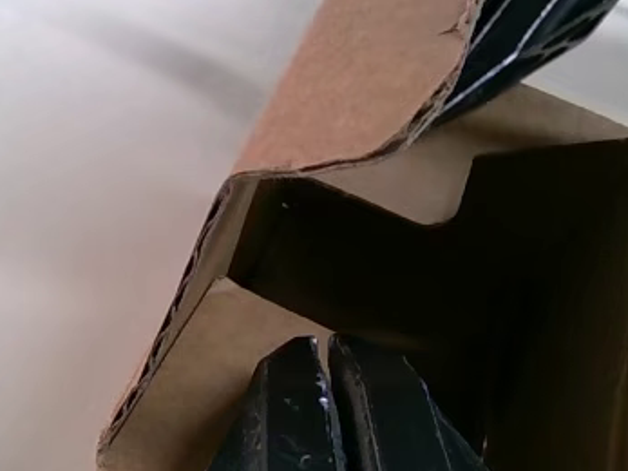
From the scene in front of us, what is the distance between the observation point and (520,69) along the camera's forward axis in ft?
0.378

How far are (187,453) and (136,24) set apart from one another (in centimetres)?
14.8

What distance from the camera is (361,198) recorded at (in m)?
0.131

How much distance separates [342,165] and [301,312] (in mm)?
83

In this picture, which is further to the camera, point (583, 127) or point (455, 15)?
point (583, 127)

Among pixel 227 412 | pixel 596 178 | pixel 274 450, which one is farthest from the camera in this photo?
pixel 596 178

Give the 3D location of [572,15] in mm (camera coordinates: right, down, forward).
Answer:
(39, -33, 113)

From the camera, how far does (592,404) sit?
0.100 meters

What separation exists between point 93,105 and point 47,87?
1.3cm

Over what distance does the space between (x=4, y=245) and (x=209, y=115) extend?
0.065 metres

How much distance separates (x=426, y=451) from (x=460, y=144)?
69mm

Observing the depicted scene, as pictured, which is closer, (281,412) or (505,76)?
(281,412)

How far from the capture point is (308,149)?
6.5cm

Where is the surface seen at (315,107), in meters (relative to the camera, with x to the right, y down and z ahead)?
(0.000, -0.012, 0.069)

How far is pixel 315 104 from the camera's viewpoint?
0.070m

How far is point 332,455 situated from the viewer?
0.066 metres

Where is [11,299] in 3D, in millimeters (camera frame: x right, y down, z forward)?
(-62, 13, 141)

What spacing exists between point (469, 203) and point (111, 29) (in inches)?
4.61

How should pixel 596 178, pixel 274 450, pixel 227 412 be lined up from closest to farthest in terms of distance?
pixel 274 450 → pixel 227 412 → pixel 596 178

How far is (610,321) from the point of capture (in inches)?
4.20

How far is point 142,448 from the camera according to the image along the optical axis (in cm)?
8.9

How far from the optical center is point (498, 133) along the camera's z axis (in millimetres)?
125
